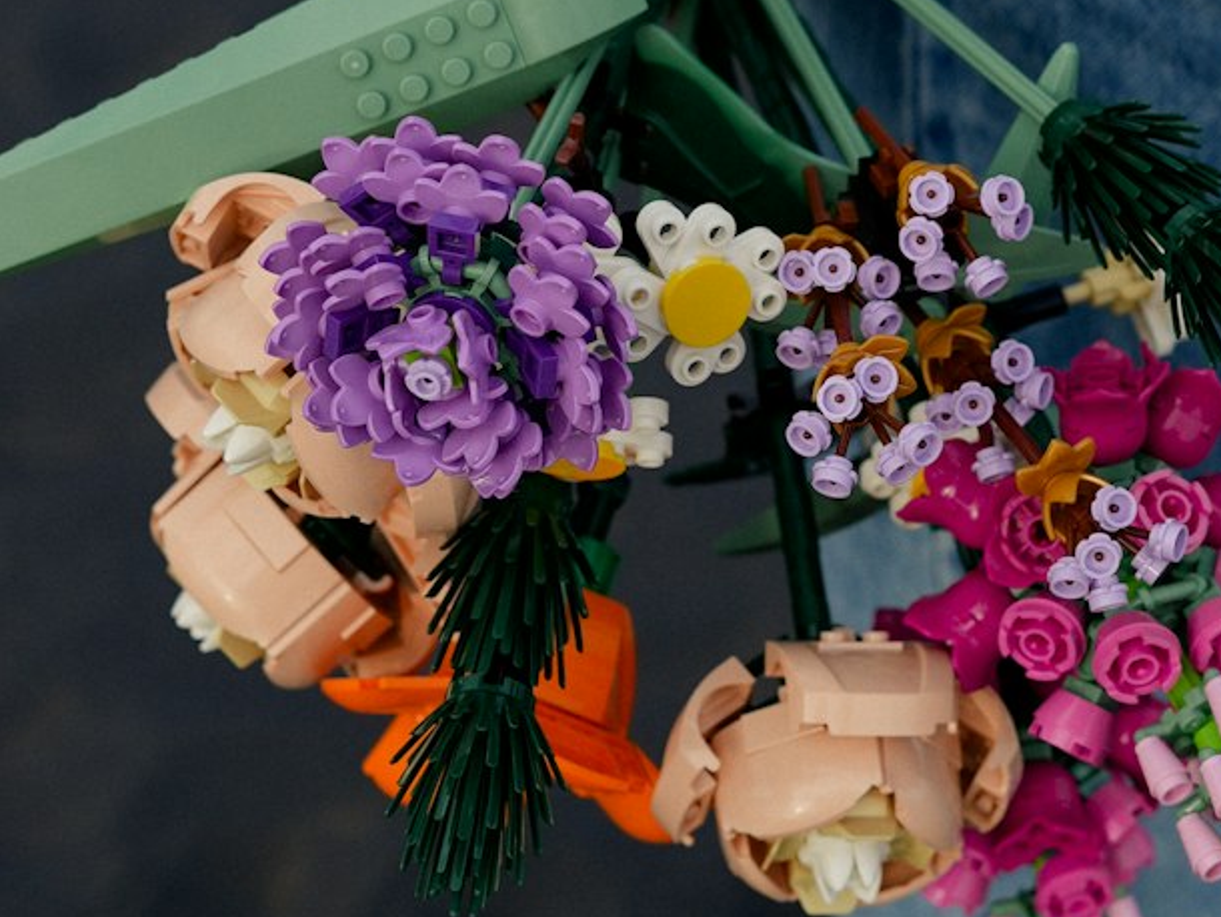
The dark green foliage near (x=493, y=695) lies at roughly 71.1 cm from the camera.
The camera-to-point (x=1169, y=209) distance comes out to 75.2 cm.
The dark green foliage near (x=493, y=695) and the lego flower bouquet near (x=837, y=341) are 10.0 cm apart.
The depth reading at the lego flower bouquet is 76.0 cm.
